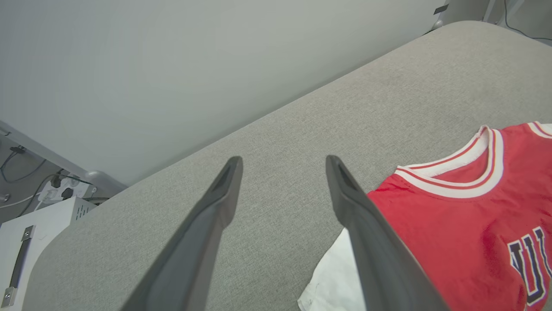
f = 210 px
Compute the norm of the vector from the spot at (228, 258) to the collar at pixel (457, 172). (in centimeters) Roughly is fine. 31 centimeters
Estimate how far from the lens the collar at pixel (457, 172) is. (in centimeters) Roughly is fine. 26 centimeters
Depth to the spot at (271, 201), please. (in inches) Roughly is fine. 11 inches
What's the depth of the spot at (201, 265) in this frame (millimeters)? 62 millimeters
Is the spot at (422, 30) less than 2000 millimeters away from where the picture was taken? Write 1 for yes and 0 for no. 1
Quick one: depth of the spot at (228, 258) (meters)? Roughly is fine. 0.25 meters
